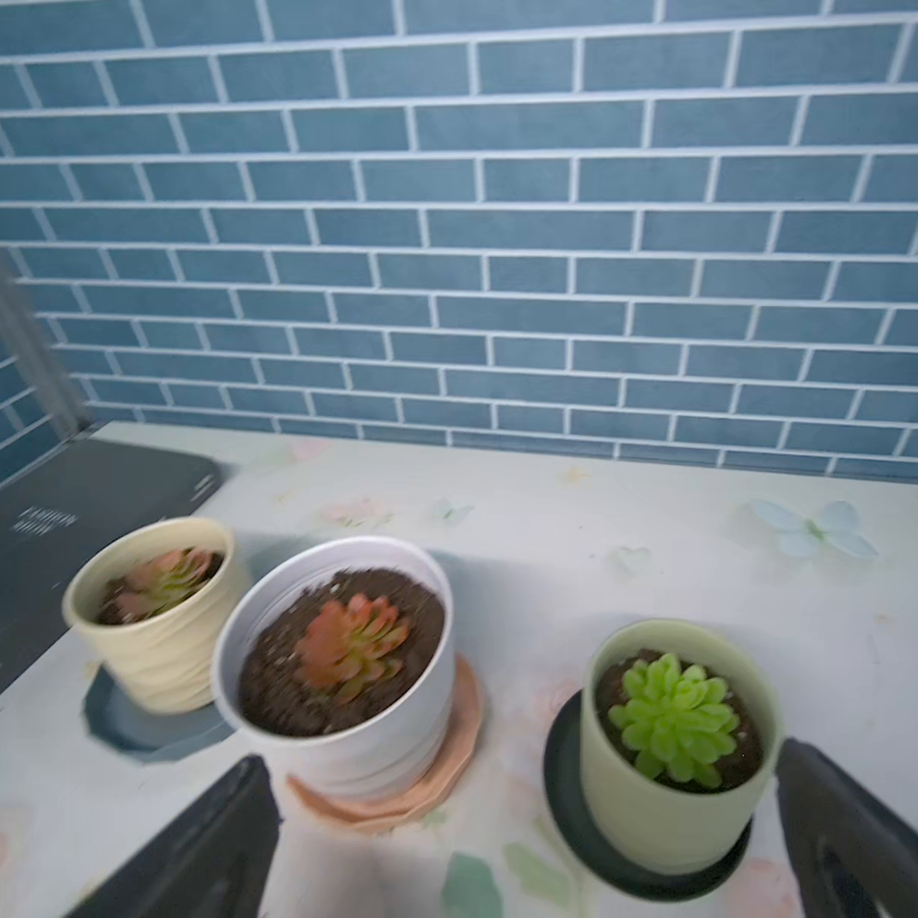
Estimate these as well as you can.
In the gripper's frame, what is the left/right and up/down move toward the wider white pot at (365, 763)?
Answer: left: 3.1 in, down: 6.3 in
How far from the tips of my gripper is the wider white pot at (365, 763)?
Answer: 8.4 in
